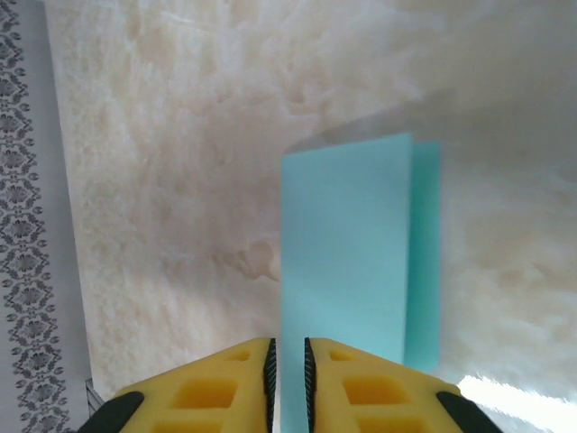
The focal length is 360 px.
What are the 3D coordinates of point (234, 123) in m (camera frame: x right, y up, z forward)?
(-0.037, 0.067, 0.245)

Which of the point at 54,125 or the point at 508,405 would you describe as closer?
the point at 508,405

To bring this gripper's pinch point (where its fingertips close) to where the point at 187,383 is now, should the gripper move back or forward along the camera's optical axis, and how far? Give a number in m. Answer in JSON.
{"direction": "back", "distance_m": 0.025}

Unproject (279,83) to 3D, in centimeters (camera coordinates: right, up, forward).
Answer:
(-0.6, 8.1, 20.9)

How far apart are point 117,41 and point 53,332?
1.734ft

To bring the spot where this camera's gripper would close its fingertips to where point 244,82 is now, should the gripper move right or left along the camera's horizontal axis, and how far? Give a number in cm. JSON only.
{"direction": "left", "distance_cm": 2.9}

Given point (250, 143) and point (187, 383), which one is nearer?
point (187, 383)

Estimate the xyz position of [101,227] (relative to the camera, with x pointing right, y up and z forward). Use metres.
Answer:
(-0.262, -0.010, 0.493)

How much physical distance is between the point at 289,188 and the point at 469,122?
0.103m

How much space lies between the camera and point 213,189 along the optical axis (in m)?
0.274

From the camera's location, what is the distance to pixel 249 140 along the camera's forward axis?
0.772 ft

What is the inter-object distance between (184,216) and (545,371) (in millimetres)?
269

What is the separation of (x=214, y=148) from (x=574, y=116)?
21.4 centimetres

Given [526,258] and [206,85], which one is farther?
[206,85]

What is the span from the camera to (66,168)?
23.65 inches

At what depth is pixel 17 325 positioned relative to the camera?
59.9 cm

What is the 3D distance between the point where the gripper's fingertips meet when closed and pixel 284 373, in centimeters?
15.1

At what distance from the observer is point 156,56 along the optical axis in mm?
319

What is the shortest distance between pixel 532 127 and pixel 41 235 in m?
0.724

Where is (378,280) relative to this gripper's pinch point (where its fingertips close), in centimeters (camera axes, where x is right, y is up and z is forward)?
(4.2, 0.7, 7.5)

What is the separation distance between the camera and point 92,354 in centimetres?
61.4

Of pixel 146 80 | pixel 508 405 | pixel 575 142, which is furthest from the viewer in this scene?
pixel 146 80

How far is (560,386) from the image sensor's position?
125 millimetres

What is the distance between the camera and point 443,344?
15.4 cm

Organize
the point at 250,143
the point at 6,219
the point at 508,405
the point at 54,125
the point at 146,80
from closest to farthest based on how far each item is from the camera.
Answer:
the point at 508,405
the point at 250,143
the point at 146,80
the point at 6,219
the point at 54,125

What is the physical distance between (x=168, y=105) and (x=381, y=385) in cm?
30.4

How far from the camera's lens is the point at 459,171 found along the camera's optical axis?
0.464 ft
